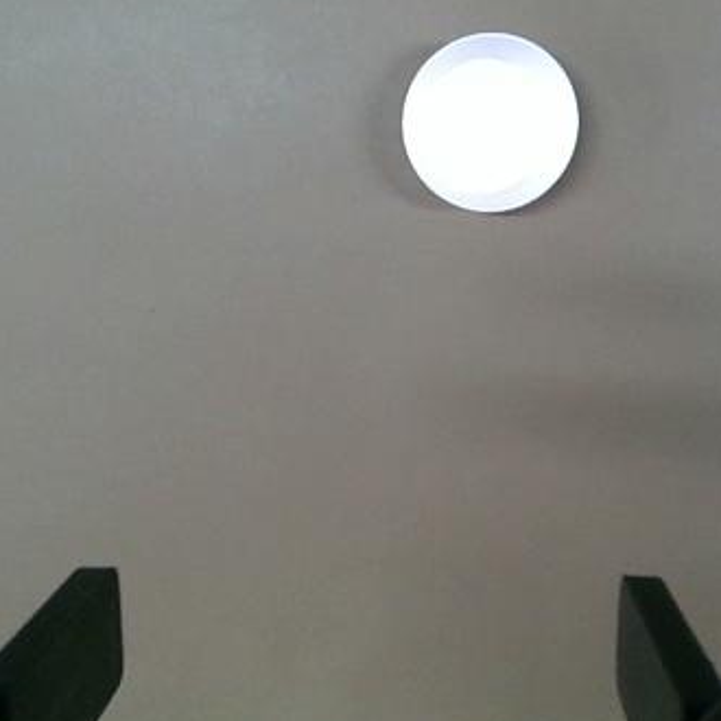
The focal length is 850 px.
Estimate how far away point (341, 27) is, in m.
0.61
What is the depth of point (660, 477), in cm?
65.9
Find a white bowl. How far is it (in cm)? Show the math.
Position in the image: (488, 123)
Edges: (400, 123), (580, 123)
Size in the image = 580 - 400 = 180 px
Actual size ≈ 12.5 cm
Depth = focal length · actual size / size in the image = 850 · 12.5 / 180 = 59.0 cm
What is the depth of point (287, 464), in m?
0.67
